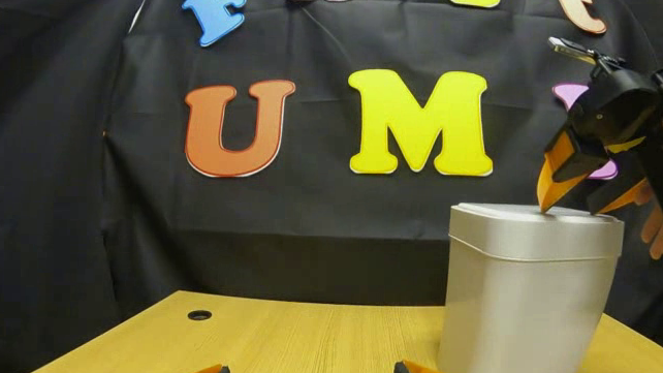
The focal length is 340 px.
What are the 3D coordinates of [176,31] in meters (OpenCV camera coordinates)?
(-0.457, -0.563, 0.832)

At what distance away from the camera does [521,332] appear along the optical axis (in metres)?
0.271

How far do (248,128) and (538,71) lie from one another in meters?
0.819

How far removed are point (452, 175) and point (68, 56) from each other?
3.533 feet

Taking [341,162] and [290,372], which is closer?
[290,372]

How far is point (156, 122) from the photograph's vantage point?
785 mm

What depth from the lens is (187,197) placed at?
766 millimetres

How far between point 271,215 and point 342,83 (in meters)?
0.409

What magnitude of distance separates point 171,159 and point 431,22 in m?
0.817

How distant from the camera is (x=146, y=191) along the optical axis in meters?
0.755

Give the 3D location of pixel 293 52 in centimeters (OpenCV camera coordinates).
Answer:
(-9.5, -41.7, 82.5)

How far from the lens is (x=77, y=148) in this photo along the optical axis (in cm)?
68.9

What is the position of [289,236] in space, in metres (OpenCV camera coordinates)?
(-0.095, 0.127, 0.738)

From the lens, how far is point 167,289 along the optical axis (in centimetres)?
76.5

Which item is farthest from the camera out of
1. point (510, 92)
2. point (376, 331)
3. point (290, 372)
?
point (510, 92)

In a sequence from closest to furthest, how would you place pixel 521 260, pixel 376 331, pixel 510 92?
pixel 521 260
pixel 376 331
pixel 510 92

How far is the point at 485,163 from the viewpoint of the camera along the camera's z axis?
2.422ft

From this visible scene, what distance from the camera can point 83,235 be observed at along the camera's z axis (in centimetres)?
69.1

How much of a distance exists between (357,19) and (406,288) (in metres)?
0.813

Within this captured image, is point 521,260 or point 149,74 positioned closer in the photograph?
point 521,260

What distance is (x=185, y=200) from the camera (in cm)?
76.5

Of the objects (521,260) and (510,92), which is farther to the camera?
(510,92)

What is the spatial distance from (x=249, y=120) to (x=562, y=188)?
703 millimetres
